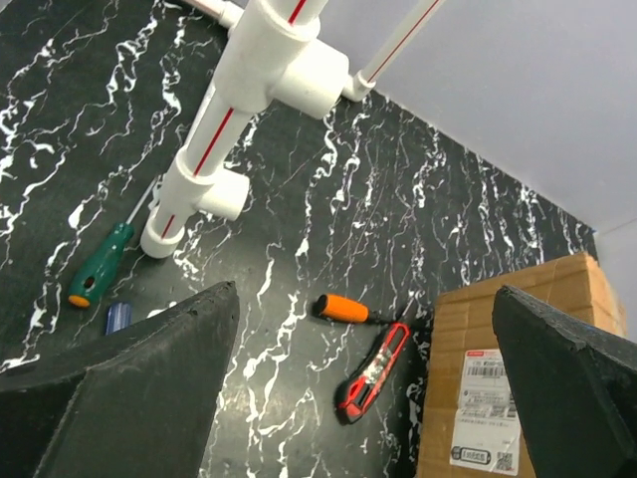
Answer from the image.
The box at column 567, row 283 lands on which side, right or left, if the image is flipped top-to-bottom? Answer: Right
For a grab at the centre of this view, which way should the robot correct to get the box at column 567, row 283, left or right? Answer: Right
